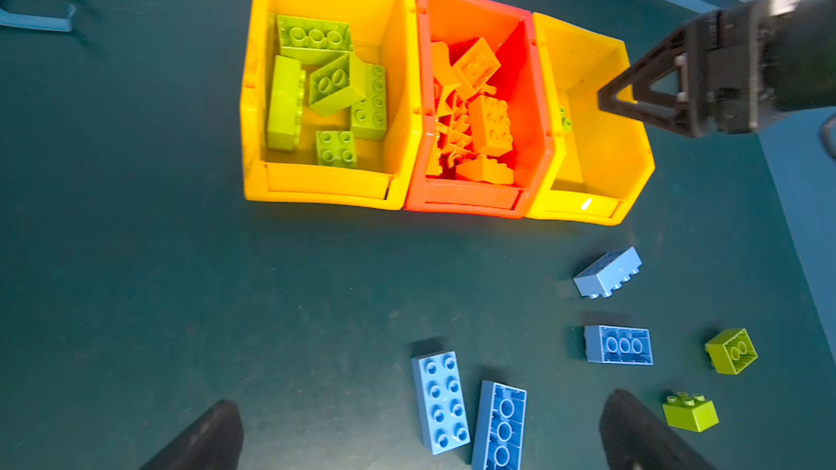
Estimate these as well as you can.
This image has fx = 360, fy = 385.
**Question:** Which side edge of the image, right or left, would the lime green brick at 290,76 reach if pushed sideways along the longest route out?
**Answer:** right

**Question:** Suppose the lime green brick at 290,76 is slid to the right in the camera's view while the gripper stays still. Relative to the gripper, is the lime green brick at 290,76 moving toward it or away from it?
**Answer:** toward it

